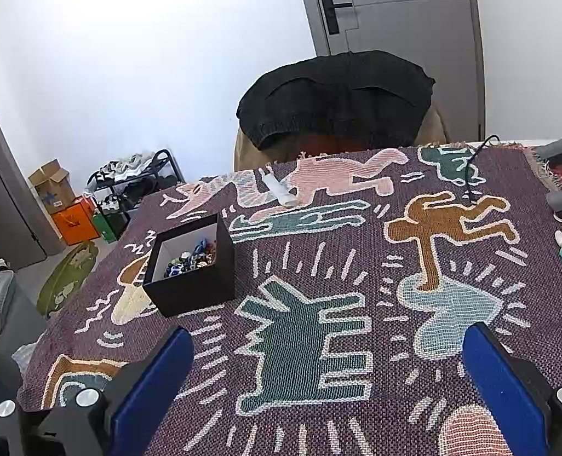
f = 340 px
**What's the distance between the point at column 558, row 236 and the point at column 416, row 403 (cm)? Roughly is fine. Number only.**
27

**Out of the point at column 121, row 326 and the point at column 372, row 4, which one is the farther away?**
point at column 372, row 4

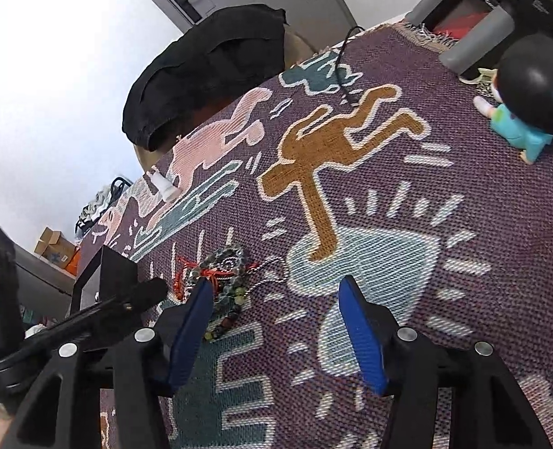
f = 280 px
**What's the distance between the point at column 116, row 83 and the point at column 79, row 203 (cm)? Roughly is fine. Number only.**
111

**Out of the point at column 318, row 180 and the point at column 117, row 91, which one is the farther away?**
point at column 117, row 91

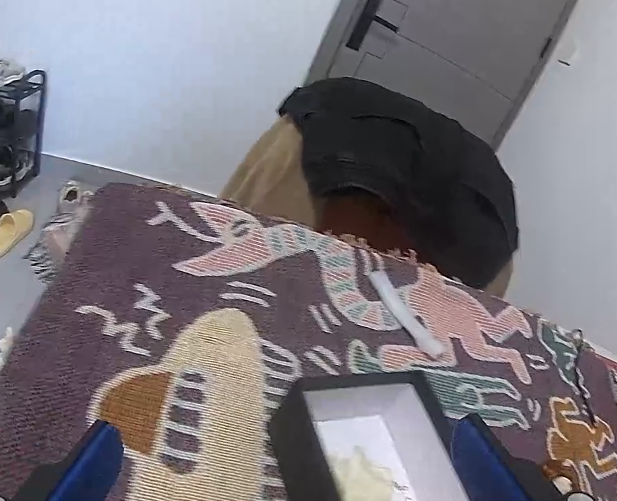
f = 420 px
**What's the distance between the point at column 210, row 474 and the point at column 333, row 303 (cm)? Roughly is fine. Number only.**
22

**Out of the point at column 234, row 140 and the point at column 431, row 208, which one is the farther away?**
point at column 234, row 140

